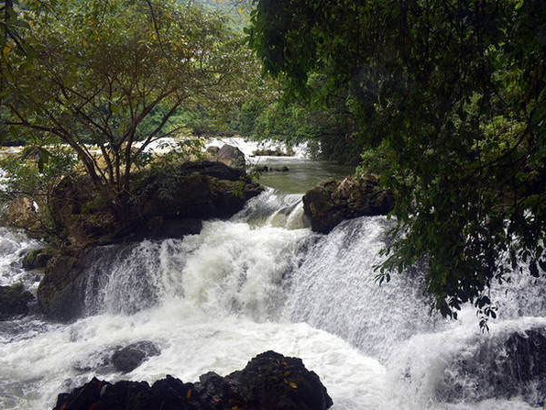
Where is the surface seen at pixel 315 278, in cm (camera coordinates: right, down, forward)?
(87, 150, 809)

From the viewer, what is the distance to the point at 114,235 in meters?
10.2

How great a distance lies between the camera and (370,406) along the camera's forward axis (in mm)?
5150

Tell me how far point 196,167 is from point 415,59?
9019 millimetres

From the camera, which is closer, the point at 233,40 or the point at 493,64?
the point at 493,64

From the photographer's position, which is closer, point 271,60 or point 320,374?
point 271,60

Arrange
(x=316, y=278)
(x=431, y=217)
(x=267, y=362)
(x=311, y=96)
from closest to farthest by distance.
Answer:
(x=431, y=217), (x=311, y=96), (x=267, y=362), (x=316, y=278)

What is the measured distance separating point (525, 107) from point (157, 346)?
22.5 ft

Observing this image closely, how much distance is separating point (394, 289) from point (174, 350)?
402 cm

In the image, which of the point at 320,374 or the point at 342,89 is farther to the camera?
the point at 320,374

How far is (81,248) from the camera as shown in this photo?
10.2 m

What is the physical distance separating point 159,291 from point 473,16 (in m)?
8.11

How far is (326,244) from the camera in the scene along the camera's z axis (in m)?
8.51

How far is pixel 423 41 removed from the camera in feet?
10.5

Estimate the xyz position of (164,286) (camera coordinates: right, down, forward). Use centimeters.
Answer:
(-248, 187, 913)

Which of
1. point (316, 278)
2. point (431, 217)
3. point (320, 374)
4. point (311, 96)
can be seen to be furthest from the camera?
point (316, 278)

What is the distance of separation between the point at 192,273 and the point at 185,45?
16.2 ft

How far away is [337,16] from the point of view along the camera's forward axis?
3.22 m

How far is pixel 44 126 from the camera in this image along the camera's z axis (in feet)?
25.6

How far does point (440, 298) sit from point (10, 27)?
11.1 feet

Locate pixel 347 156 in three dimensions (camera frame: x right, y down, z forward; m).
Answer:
(2.76, -1.79, 14.59)

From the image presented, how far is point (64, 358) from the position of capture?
7175 mm

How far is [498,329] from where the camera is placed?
4.92 metres
